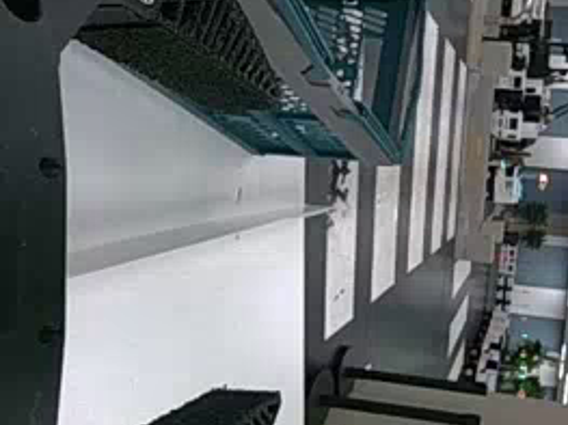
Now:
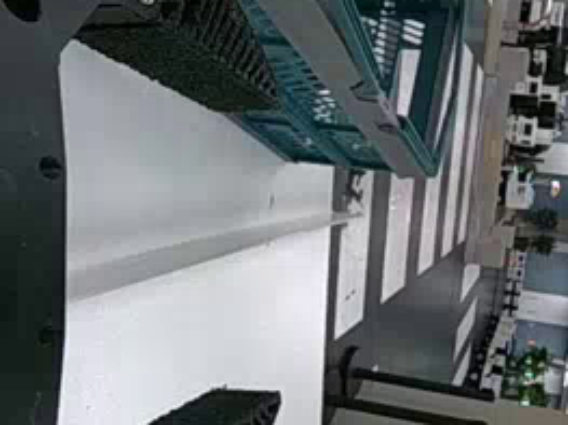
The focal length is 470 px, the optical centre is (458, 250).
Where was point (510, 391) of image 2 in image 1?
[506, 385]
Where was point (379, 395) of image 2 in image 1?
[371, 393]
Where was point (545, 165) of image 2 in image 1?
[532, 158]
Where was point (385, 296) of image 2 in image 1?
[375, 295]
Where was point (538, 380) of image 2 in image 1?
[533, 373]
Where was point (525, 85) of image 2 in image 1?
[509, 79]
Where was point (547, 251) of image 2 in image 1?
[537, 245]
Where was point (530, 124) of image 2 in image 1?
[515, 118]
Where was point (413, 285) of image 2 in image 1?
[403, 283]
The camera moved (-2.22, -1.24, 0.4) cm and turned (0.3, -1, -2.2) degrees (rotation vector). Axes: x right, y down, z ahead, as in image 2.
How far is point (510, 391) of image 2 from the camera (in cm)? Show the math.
Same point in image 1: (506, 385)
Lens distortion: small
Corrected for the turn = (506, 385) rotated by (-0.3, 1, 2.2) degrees = (509, 390)
Shift in x = 509 − 510 = -1 px, too small to triangulate
Estimated depth ≈ 1029.2 cm
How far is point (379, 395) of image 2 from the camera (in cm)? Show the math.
Same point in image 1: (371, 393)
Lens distortion: small
Corrected for the turn = (371, 393) rotated by (-0.3, 1, 2.2) degrees = (374, 392)
Shift in x = 374 − 379 = -5 px, too small to triangulate
Estimated depth ≈ 309.5 cm
